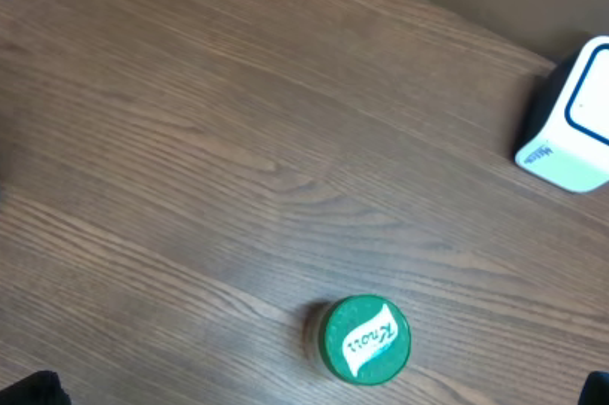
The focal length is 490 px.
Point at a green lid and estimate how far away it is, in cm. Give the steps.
Position in the image: (364, 332)
Opposite edges: (319, 340), (410, 340)
Apparent span = 410 − 319 = 91 px
Real span ≈ 6.7 cm
Distance from the camera = focal length × real span / apparent span = 490 × 6.7 / 91 = 36.1 cm
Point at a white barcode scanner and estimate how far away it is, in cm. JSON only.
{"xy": [594, 103], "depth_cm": 44.9}
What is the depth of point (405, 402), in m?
0.428
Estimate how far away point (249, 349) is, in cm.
41.4
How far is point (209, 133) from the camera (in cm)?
45.2
